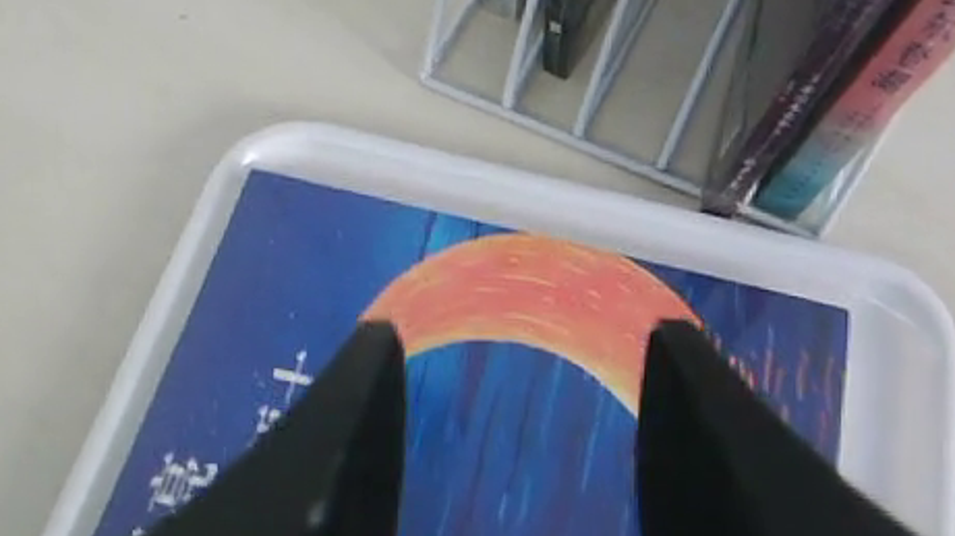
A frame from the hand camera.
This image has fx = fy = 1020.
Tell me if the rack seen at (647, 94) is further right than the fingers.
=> Yes.
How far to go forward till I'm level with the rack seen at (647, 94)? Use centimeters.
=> Roughly 27.9 cm.
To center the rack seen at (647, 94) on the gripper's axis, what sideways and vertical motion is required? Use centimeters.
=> 4.8 cm to the right and 5.8 cm down.
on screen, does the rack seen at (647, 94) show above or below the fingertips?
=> Above.
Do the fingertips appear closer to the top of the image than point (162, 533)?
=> Yes.
